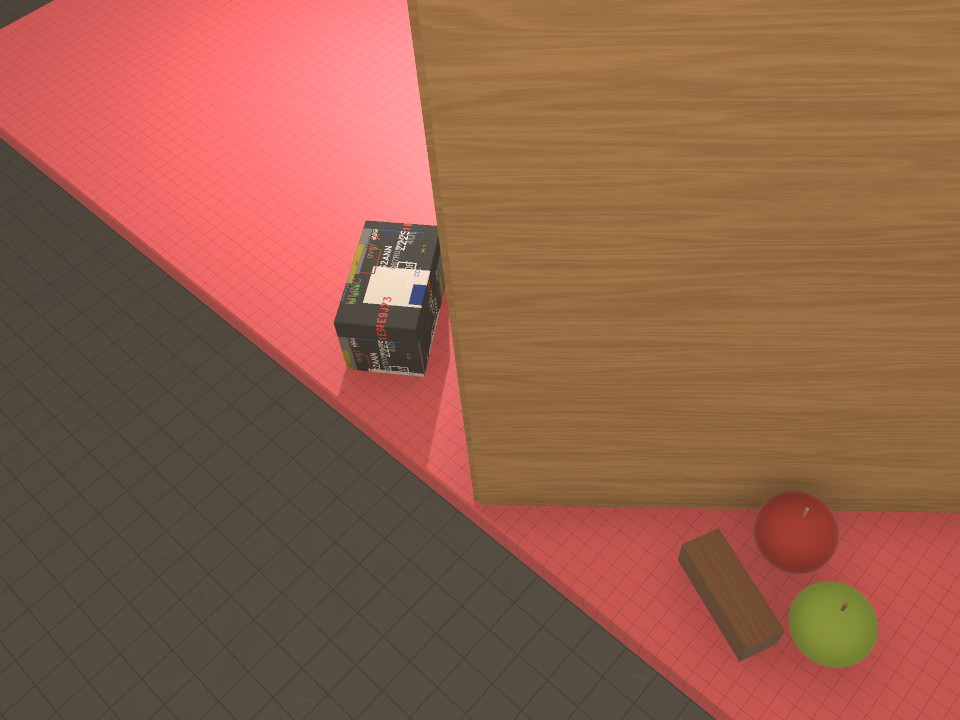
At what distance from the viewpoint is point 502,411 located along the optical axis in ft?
2.165

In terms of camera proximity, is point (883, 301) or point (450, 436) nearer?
point (883, 301)

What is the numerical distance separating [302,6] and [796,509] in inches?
35.55

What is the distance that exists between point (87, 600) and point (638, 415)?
1.199 meters

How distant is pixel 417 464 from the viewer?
0.807m

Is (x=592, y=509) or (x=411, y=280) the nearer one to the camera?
(x=592, y=509)

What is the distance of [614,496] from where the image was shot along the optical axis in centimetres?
75.5

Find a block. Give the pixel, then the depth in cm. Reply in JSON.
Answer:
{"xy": [730, 594], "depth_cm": 69.1}

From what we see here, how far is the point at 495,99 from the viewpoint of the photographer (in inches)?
17.28

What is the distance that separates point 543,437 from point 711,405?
12.4 cm

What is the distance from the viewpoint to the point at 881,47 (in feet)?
1.333

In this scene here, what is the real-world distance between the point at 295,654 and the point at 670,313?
108.8cm

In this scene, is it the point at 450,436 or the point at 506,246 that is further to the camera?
the point at 450,436

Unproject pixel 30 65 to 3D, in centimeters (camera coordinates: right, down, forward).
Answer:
(-56.6, -37.1, 117.4)

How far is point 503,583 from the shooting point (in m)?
1.497

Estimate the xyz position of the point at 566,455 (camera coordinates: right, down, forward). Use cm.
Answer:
(6.5, 7.2, 70.6)

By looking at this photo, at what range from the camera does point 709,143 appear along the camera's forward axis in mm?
454

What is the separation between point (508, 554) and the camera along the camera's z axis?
1526mm
